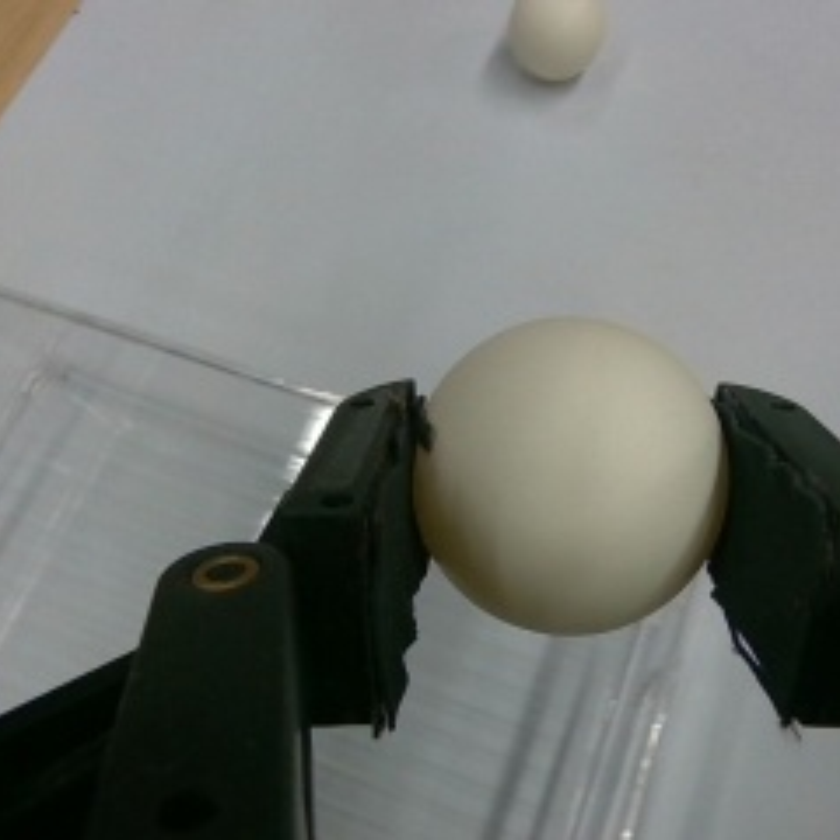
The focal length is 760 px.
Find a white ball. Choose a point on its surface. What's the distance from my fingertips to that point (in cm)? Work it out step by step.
Where the fingertips would meet: pixel (562, 464), depth ≈ 11.2 cm
White ball: pixel (558, 61), depth ≈ 31.0 cm
Ahead = object depth − fingertip depth = 31.0 − 11.2 = 19.8 cm
Right of the fingertips ≈ 1.7 cm
Down from the fingertips ≈ -15.4 cm
Total distance = √(ahead² + right² + down²) = √(19.8² + 1.7² + (-15.4)²) = 25.1 cm
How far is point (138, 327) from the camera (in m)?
0.295
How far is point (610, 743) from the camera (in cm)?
24.3
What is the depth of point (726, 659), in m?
0.250
